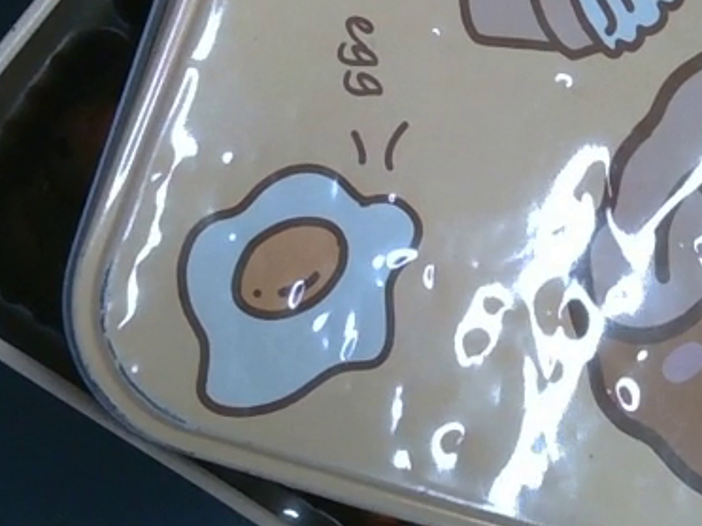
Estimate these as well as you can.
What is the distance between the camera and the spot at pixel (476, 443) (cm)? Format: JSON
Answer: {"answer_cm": 11.5}
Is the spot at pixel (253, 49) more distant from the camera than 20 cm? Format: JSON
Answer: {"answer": false}
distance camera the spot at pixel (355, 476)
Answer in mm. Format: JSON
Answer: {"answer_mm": 110}
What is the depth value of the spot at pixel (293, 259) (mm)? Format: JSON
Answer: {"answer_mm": 110}
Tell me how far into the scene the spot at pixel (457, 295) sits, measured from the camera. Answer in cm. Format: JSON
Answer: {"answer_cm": 11.5}
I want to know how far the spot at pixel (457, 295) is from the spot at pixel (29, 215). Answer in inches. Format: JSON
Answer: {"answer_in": 2.7}
